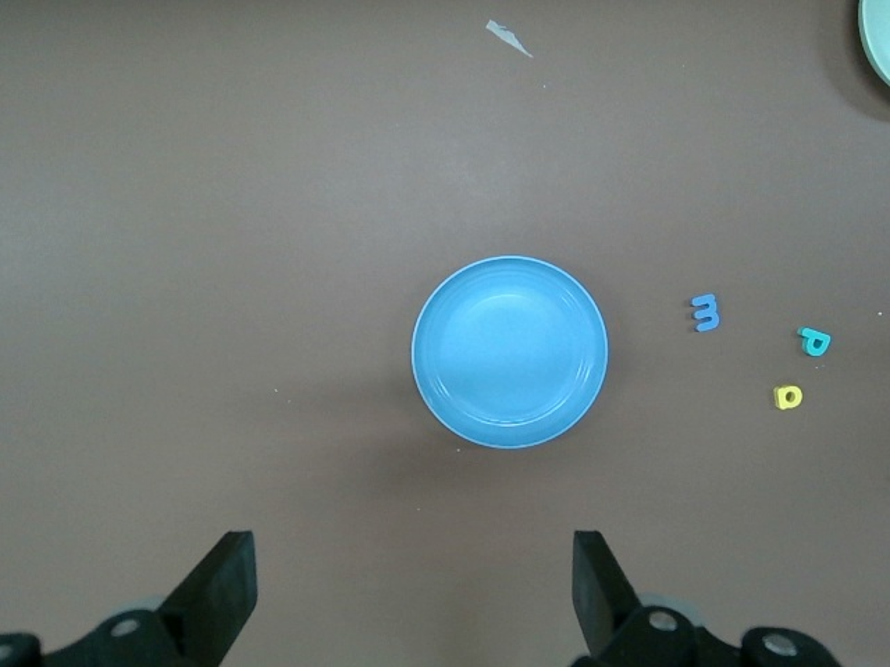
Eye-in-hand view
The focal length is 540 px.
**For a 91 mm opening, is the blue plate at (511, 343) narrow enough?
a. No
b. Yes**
a.

